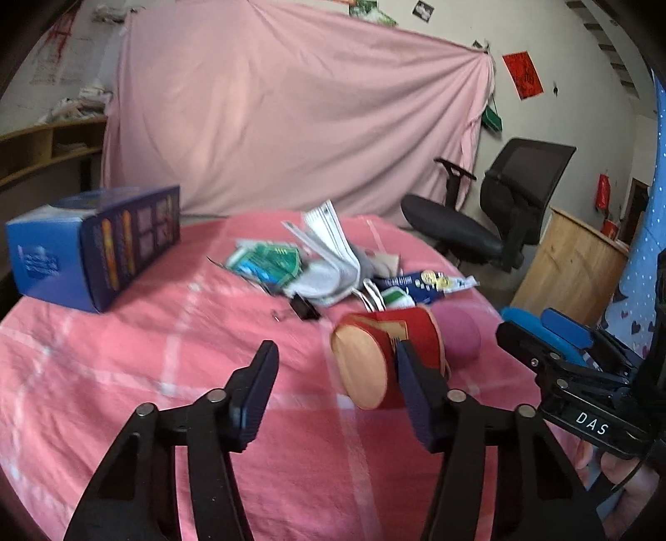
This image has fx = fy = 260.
What distance separates point <299, 406> from the red cup located at <386, 358>? -> 61 millimetres
how far apart point <541, 359> and point <132, 203> -> 317 millimetres
Quick one: depth of point <541, 359>? -> 102 millimetres
Has the red cup located at <386, 358> got more than 61 millimetres of space between it and the camera? Write 1 for yes and 0 for no. -> 1
Estimate the distance between the camera and point <424, 333>. -> 151 millimetres
Point <299, 406> is how far from the camera? -> 132 millimetres
